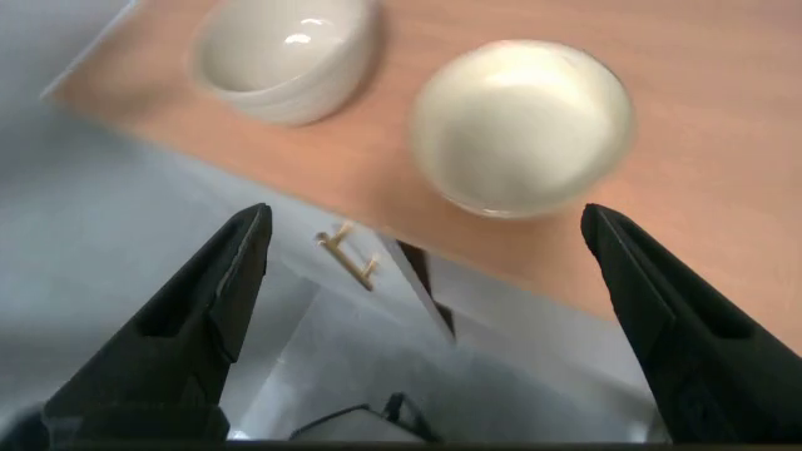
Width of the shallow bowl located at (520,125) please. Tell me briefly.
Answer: About 15.2 cm.
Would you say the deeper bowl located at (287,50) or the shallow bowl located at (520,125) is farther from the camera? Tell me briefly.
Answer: I think the deeper bowl.
